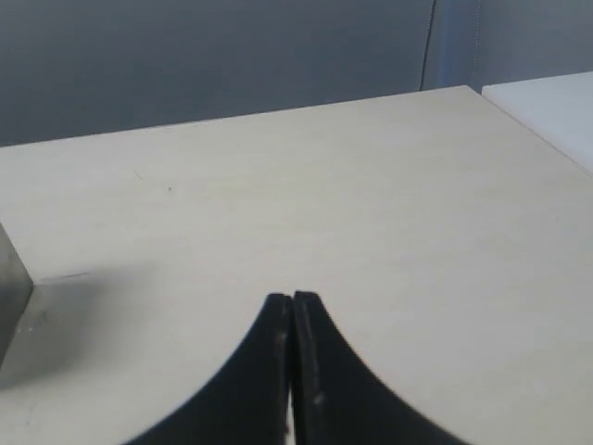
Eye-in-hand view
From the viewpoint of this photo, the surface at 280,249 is 17 in away.
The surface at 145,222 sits 19 in from the camera.
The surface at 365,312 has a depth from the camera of 14 in.
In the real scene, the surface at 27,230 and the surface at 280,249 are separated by 11 in, point to point.
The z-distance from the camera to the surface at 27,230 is 19 in.
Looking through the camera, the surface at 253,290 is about 15 in away.
